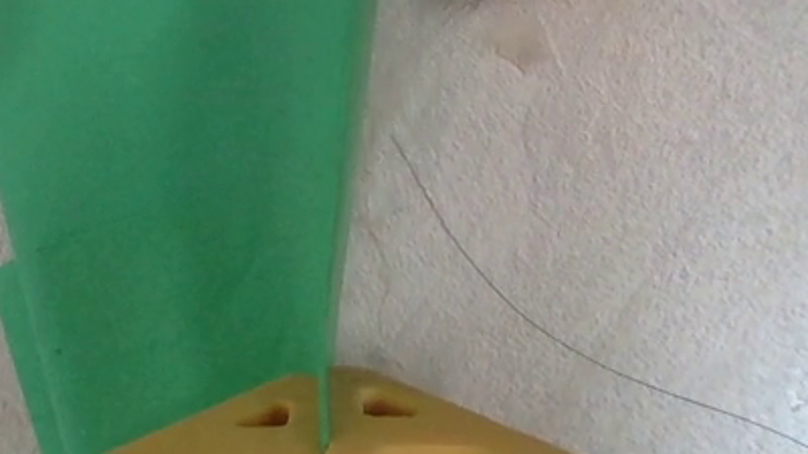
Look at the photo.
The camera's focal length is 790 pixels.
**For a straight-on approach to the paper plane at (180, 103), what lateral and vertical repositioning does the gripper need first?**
left by 20 mm and up by 26 mm

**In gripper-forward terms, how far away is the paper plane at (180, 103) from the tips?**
about 29 mm

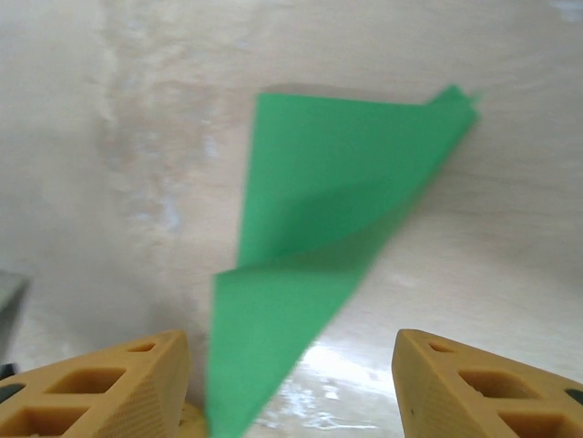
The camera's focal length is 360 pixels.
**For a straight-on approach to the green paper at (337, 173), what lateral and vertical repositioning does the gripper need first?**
right by 17 mm and up by 25 mm

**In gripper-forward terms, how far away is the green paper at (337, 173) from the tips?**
about 64 mm

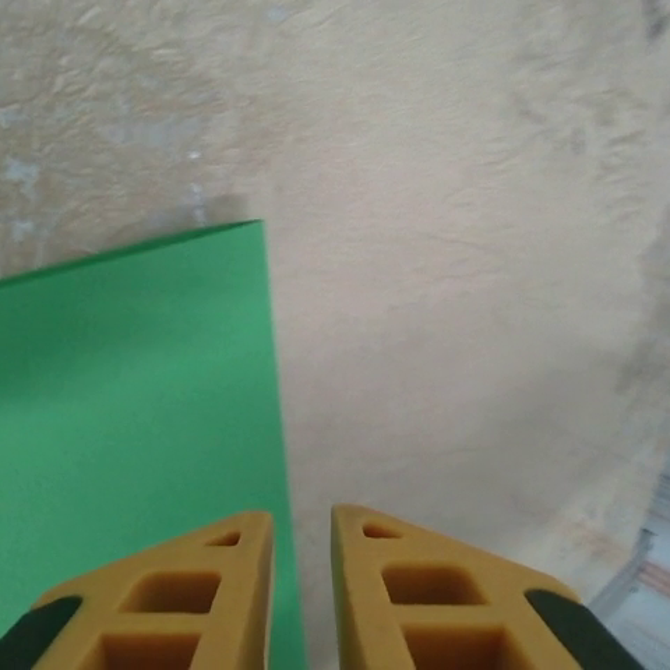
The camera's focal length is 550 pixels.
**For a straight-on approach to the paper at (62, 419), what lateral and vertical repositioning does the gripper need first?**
left by 51 mm and up by 4 mm

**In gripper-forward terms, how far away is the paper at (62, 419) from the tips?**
about 27 mm

